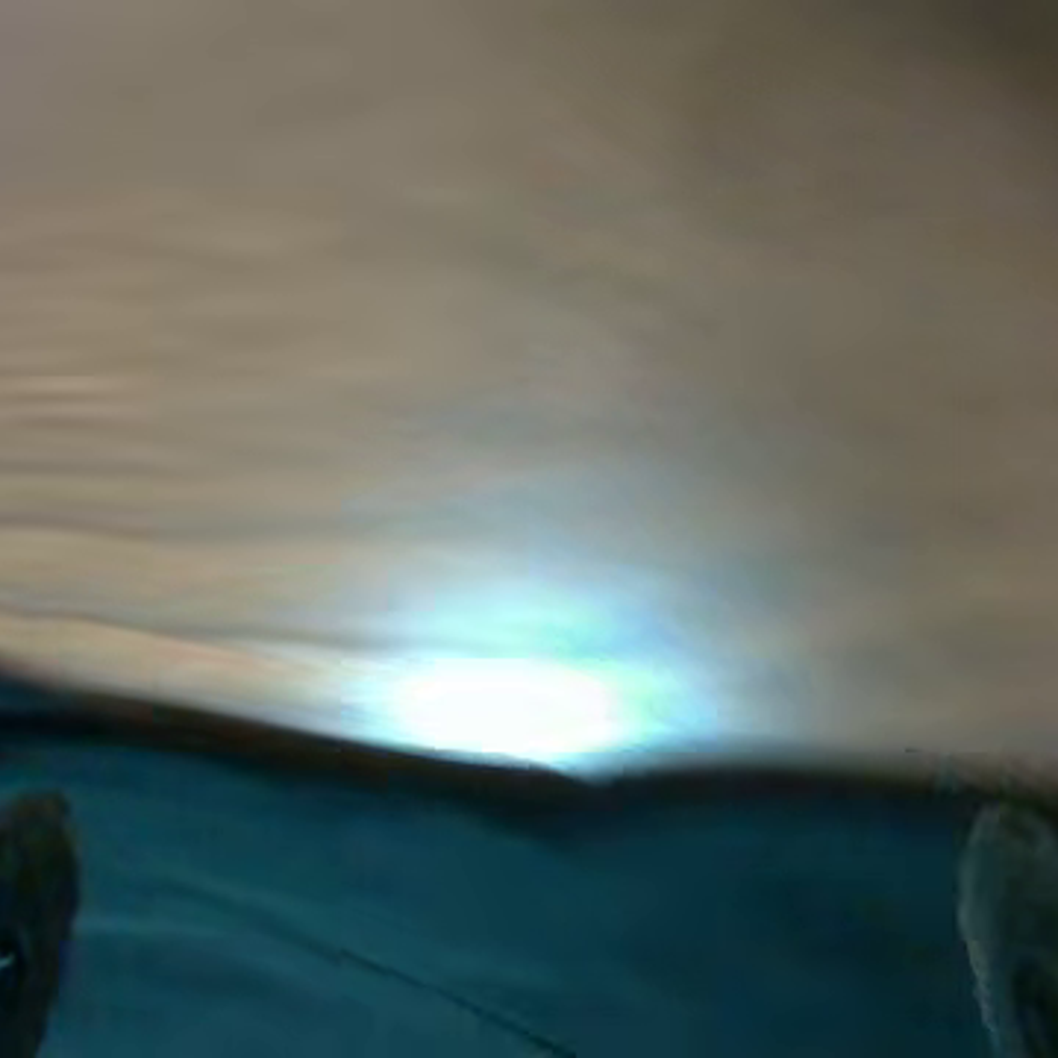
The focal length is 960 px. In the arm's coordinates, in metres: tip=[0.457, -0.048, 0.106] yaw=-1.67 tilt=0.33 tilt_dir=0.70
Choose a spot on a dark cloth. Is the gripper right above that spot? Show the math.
Dark cloth: pixel (336, 909)
Going straight down, the gripper lands at: (653, 583)
Error right in the image ≈ -0.080 m
Error up in the image ≈ -0.094 m
Image right, in the arm's axes = (cos(yaw), sin(yaw)) = (cos(-1.67), sin(-1.67)) = (-0.099, -0.995)
Image up, in the arm's axes = (-sin(yaw), cos(yaw)) = (0.995, -0.099)
Move = error right × image right + error up × image up = -0.080 × (-0.099, -0.995) + (-0.094) × (0.995, -0.099) = (-0.086, 0.089) m
Goal = tip + move = (0.457, -0.048) + (-0.086, 0.089) = (0.371, 0.041) m
Length of the move = √((-0.086)² + 0.089²) = 0.124 m
Lined up (within 0.02 m)? 0.124 ≥ 0.02, so no
